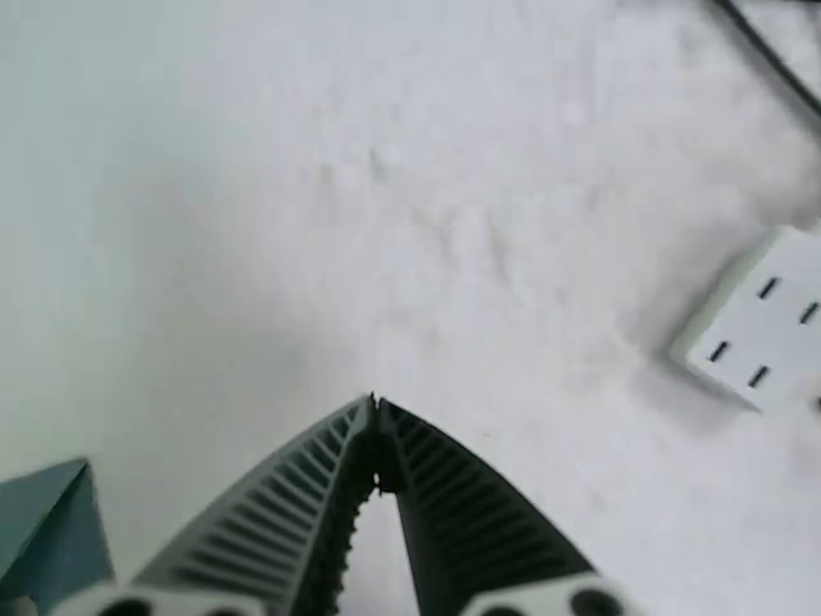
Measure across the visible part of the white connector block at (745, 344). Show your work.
True size ≈ 4.5 cm
Edge pixels: (745, 253), (745, 401)
Apparent size = 401 − 253 = 148 px
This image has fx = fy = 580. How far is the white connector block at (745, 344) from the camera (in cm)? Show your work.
Distance = focal length × true size / apparent size = 580 × 4.5 / 148 = 17.6 cm
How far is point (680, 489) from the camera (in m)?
0.182
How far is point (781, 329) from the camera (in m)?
0.171
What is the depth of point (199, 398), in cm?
22.8
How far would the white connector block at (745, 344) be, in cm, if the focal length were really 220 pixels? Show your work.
Distance = focal length × true size / apparent size = 220 × 4.5 / 148 = 6.7 cm
